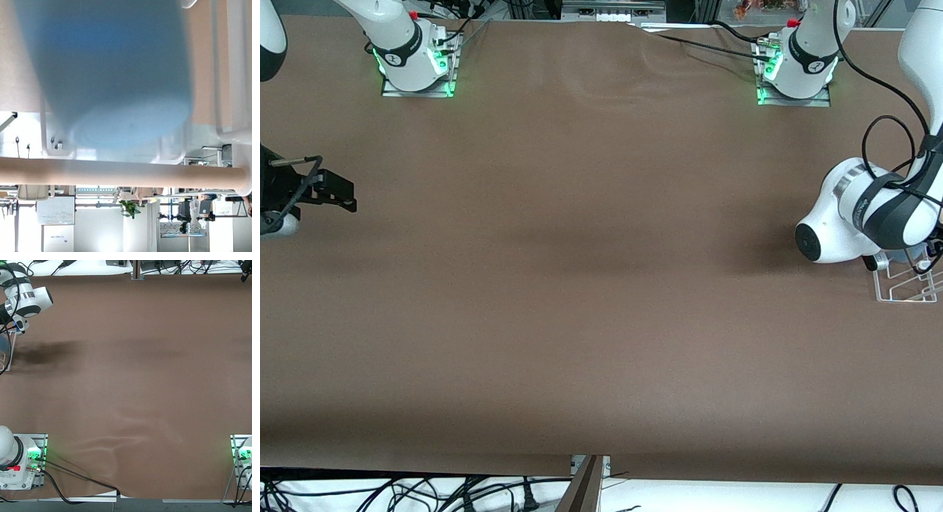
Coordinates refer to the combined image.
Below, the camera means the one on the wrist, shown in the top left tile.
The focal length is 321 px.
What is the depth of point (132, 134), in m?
0.128
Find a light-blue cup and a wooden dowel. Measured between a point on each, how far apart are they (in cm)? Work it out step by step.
Light-blue cup: pixel (102, 56), depth: about 11.2 cm
Wooden dowel: pixel (44, 168), depth: about 15.7 cm
Offset across the image: about 4.9 cm
Depth offset = 15.7 - 11.2 = 4.5 cm
Distance = sqrt(offset across the image^2 + depth offset^2) = sqrt(4.9^2 + 4.5^2) = 6.7 cm
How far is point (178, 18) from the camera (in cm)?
11.3
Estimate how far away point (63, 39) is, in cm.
11.3
